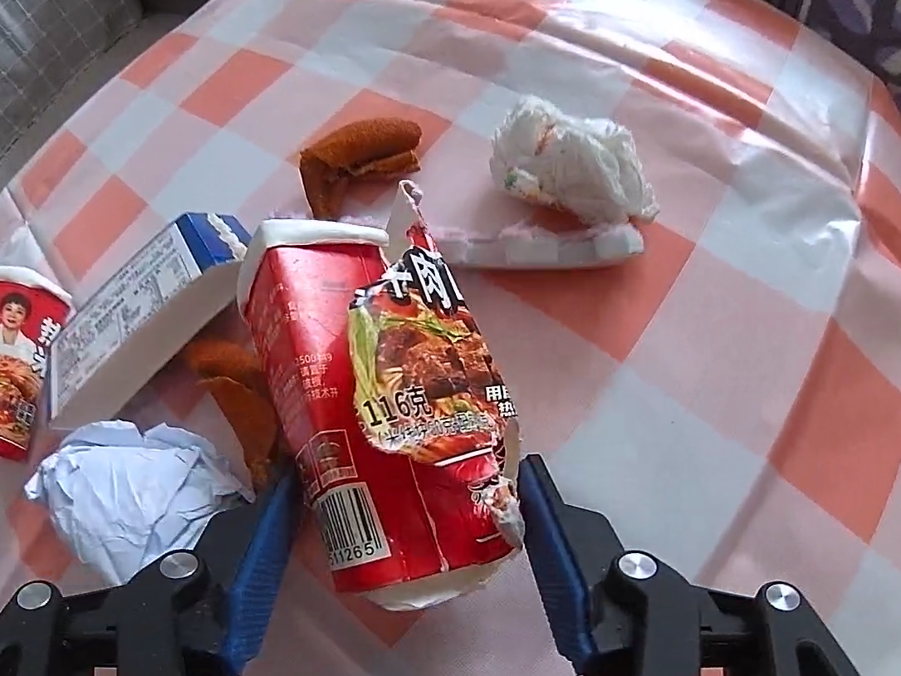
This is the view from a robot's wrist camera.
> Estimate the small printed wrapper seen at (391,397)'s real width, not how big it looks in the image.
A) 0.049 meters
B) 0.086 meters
A
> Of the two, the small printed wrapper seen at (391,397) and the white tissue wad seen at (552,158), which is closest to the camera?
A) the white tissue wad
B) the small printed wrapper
B
